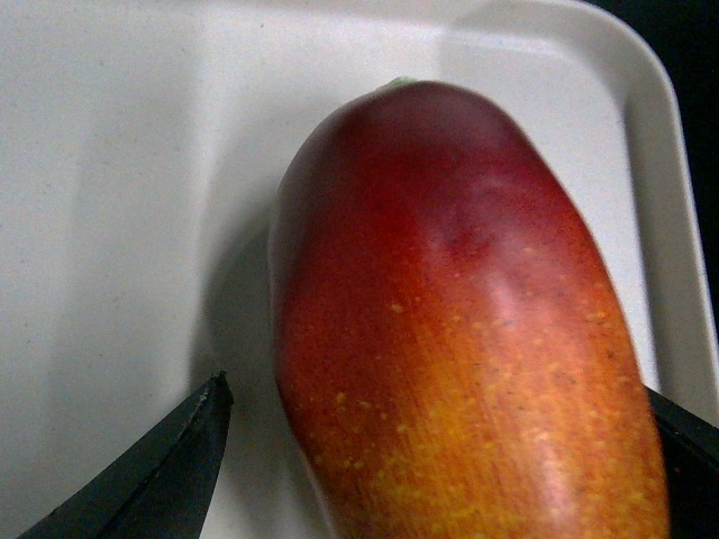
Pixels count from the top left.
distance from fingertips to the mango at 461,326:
4 cm
